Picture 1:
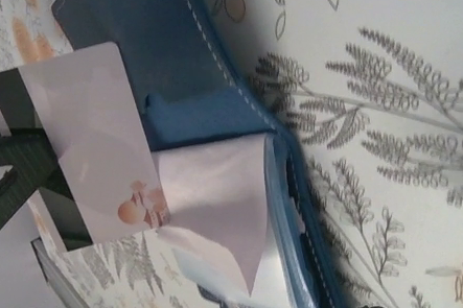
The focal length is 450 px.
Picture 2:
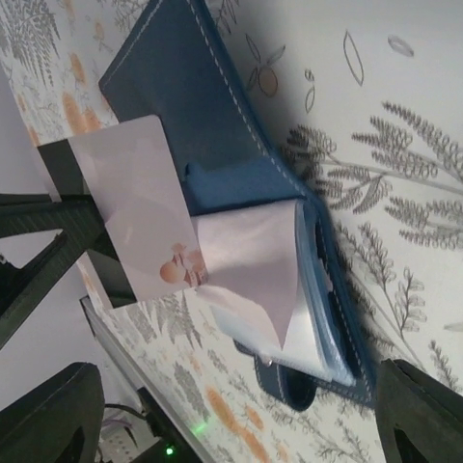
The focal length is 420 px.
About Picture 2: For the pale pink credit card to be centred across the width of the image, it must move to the right.
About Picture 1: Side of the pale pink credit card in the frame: left.
